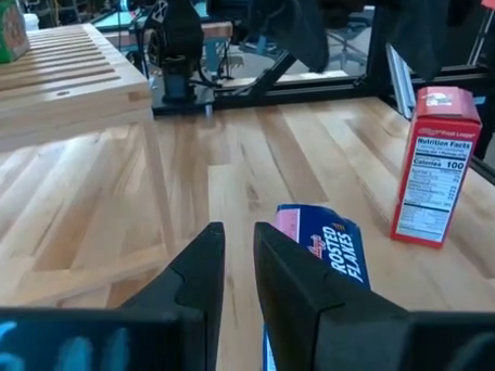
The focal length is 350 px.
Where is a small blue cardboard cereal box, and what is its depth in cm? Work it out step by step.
Pixel: (325, 233)
Edges: (279, 205), (364, 258)
Size in the image = sqrt((364 - 279)**2 + (258 - 205)**2) = 100 px
True size ~ 4.7 cm
Distance = focal length * true size / size in the image = 350 * 4.7 / 100 = 16.4 cm
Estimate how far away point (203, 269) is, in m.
0.07
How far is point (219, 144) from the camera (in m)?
0.52
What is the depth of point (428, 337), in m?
0.04
